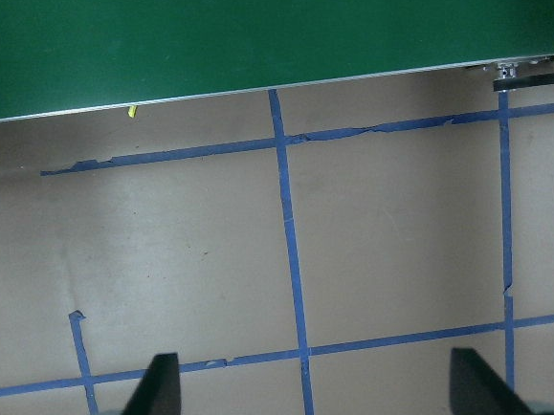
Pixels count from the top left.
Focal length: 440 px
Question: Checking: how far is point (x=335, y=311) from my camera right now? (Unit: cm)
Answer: 51.3

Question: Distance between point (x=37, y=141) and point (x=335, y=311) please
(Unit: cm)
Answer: 37.4

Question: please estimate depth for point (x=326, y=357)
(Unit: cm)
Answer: 52.3

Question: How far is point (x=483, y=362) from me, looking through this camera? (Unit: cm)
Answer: 13.3

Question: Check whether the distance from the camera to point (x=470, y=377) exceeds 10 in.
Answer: no

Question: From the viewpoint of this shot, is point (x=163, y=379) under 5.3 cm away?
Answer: no

